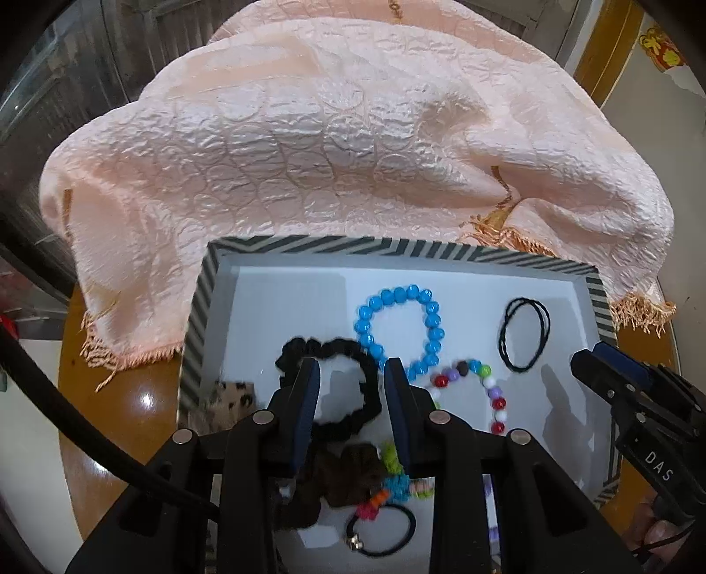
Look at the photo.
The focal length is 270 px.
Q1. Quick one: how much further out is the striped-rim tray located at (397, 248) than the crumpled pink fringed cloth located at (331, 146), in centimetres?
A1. 3.4 cm

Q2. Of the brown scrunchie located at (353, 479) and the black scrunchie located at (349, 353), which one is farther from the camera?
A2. the black scrunchie

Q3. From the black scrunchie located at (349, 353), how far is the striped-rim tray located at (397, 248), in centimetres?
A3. 7.3 cm

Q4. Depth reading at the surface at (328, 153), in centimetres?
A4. 14.3 cm

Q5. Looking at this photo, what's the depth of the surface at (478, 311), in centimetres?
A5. 18.9 cm

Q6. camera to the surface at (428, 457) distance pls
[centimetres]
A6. 6.5 cm

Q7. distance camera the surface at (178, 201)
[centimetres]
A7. 16.4 cm

